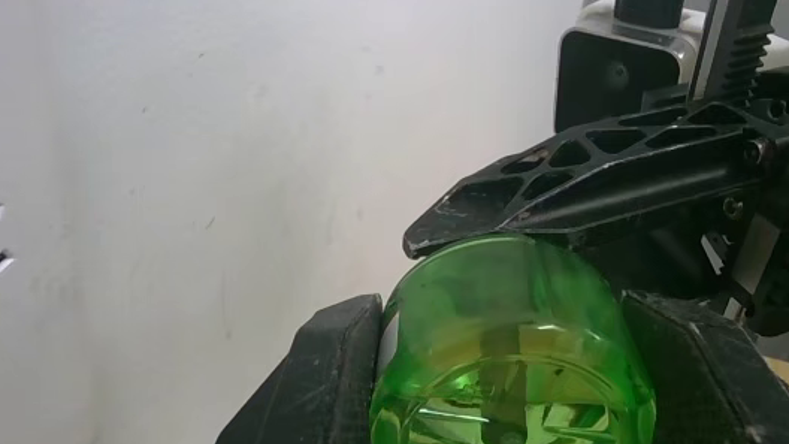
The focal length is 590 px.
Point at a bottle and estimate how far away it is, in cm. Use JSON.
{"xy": [513, 410], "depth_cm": 8.4}
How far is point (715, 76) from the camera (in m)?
0.124
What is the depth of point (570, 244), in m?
0.101
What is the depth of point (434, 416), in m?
0.084
